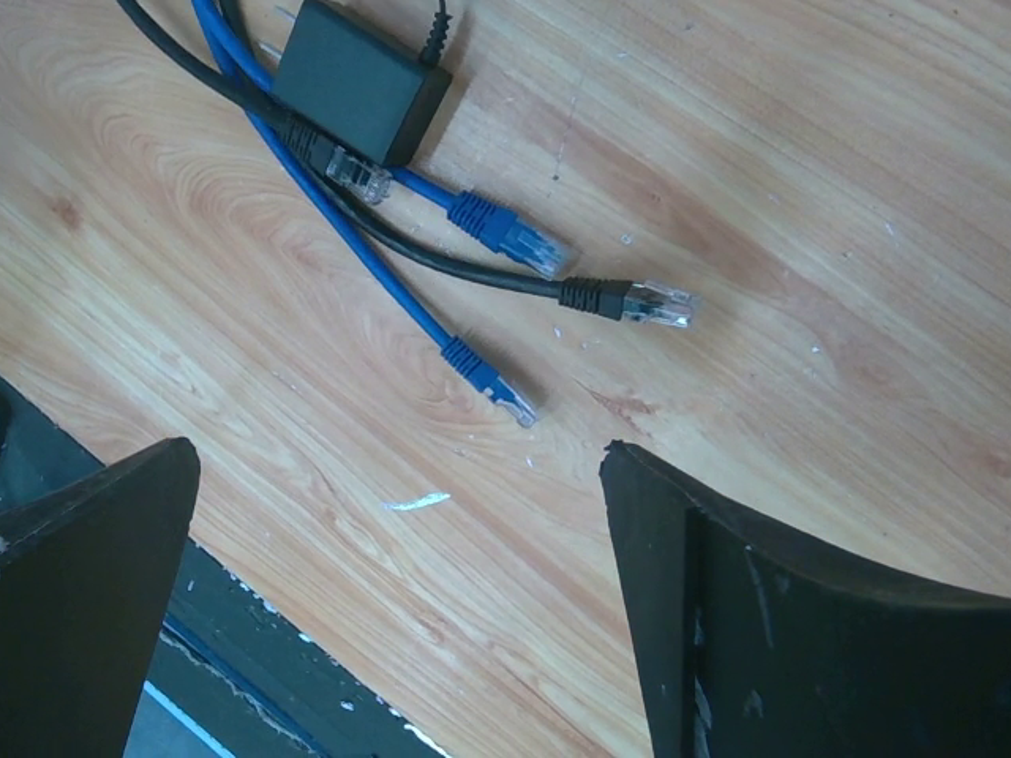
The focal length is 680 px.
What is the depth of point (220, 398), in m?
0.316
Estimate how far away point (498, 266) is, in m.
0.245
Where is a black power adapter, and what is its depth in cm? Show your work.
Pixel: (367, 87)
Edge pixels: (289, 39), (442, 100)
Size in the image = sqrt((442 - 289)^2 + (100 - 39)^2) = 165 px
Real size ≈ 5.4 cm
Depth = focal length * real size / size in the image = 680 * 5.4 / 165 = 22.3 cm
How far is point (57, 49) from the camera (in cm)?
28.6
